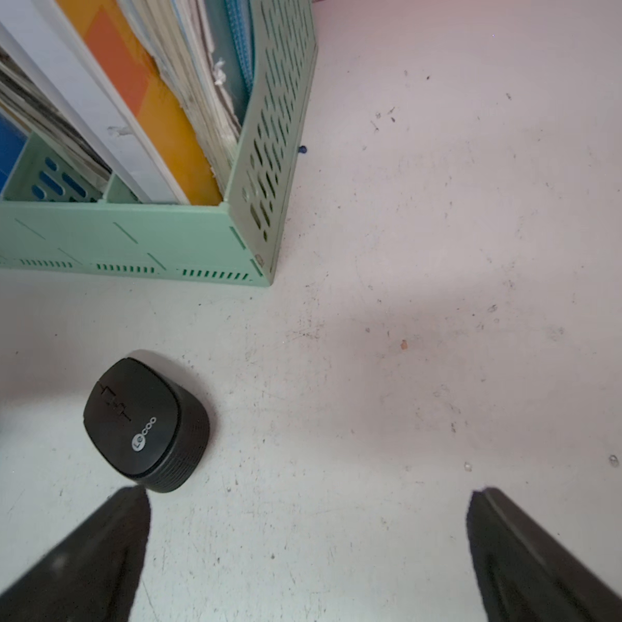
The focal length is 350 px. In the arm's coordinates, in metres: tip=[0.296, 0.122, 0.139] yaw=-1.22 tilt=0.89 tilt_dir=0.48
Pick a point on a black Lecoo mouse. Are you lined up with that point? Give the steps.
Black Lecoo mouse: pixel (146, 425)
Going straight down, the gripper lands at: (351, 492)
Error right in the image ≈ -0.124 m
Error up in the image ≈ 0.036 m
Image right, in the arm's axes = (cos(yaw), sin(yaw)) = (cos(-1.22), sin(-1.22)) = (0.344, -0.939)
Image up, in the arm's axes = (-sin(yaw), cos(yaw)) = (0.939, 0.344)
Move = error right · image right + error up · image up = -0.124 · (0.344, -0.939) + 0.036 · (0.939, 0.344) = (-0.009, 0.129) m
Goal = tip + move = (0.296, 0.122) + (-0.009, 0.129) = (0.287, 0.251) m
Distance to move = √((-0.009)² + 0.129²) = 0.129 m
Lined up (within 0.02 m)? 0.129 ≥ 0.02, so no
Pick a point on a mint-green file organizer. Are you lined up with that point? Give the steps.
Mint-green file organizer: pixel (103, 232)
Going straight down, the gripper lands at: (351, 492)
Error right in the image ≈ -0.156 m
Error up in the image ≈ 0.149 m
Image right, in the arm's axes = (cos(yaw), sin(yaw)) = (cos(-1.22), sin(-1.22)) = (0.344, -0.939)
Image up, in the arm's axes = (-sin(yaw), cos(yaw)) = (0.939, 0.344)
Move = error right · image right + error up · image up = -0.156 · (0.344, -0.939) + 0.149 · (0.939, 0.344) = (0.086, 0.198) m
Goal = tip + move = (0.296, 0.122) + (0.086, 0.198) = (0.382, 0.320) m
Distance to move = √(0.086² + 0.198²) = 0.216 m
Lined up (within 0.02 m)? 0.216 ≥ 0.02, so no
